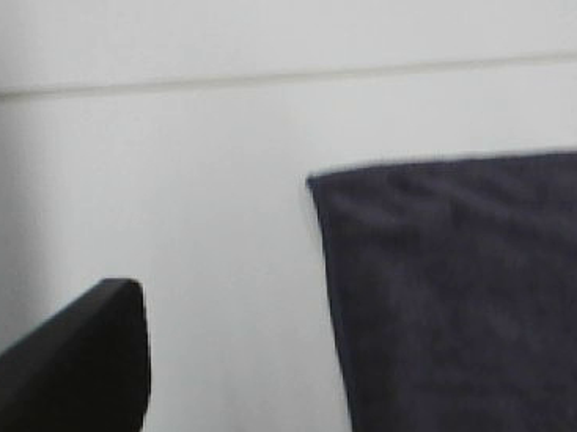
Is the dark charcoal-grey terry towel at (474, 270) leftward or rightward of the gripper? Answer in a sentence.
To reach the dark charcoal-grey terry towel at (474, 270), the hand has to go right.
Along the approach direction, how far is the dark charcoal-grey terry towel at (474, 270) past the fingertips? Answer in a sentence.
In the pointing direction, the distance still to close between the jaws and the dark charcoal-grey terry towel at (474, 270) is 0.232 meters.
